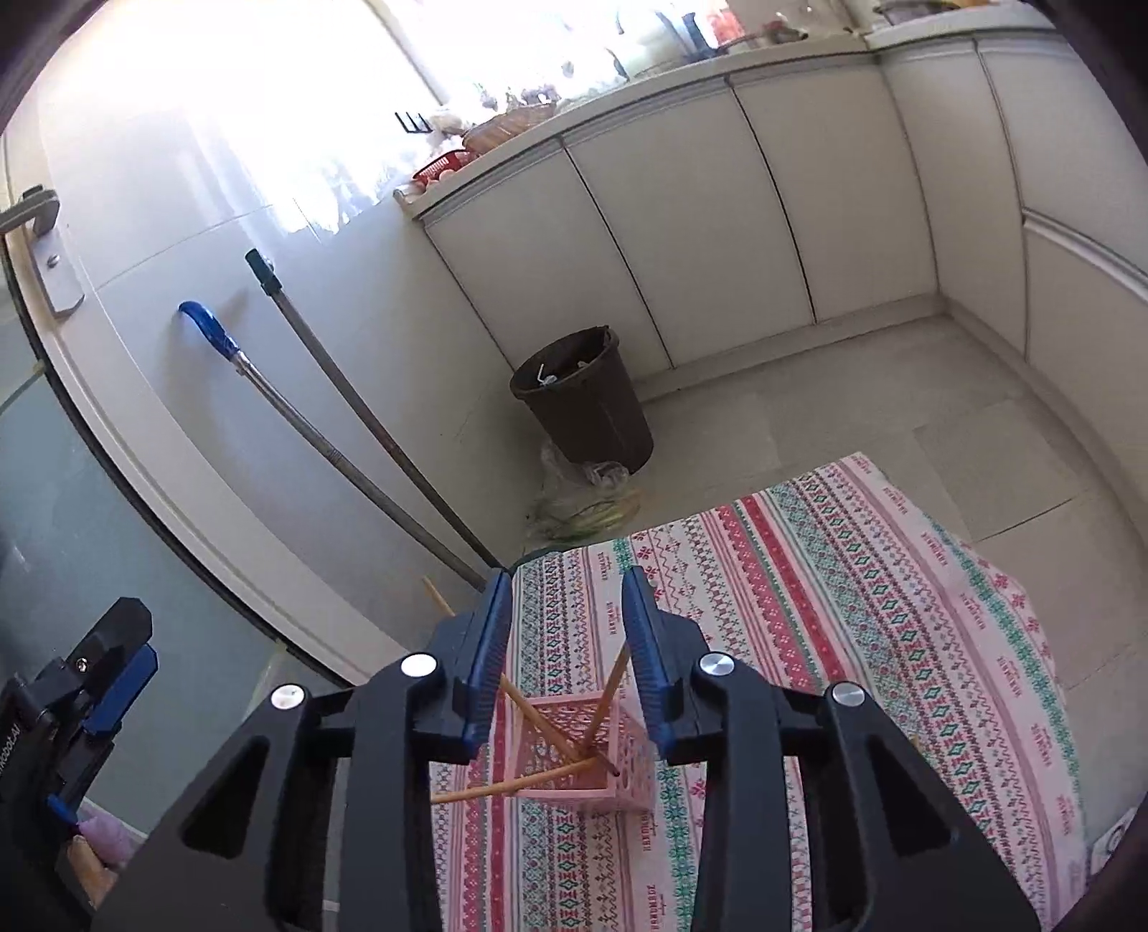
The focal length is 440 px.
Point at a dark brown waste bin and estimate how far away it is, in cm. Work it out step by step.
Position in the image: (583, 402)
Endpoints: (541, 424), (634, 392)
Size in the image = sqrt((634 - 541)^2 + (424 - 392)^2) = 98 px
Physical size: about 21.8 cm
Depth = focal length * physical size / size in the image = 440 * 21.8 / 98 = 97.9 cm
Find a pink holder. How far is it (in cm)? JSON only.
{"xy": [592, 794], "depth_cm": 21.6}
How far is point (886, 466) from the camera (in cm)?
67.6
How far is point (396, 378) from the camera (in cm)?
77.6
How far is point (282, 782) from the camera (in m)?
0.044
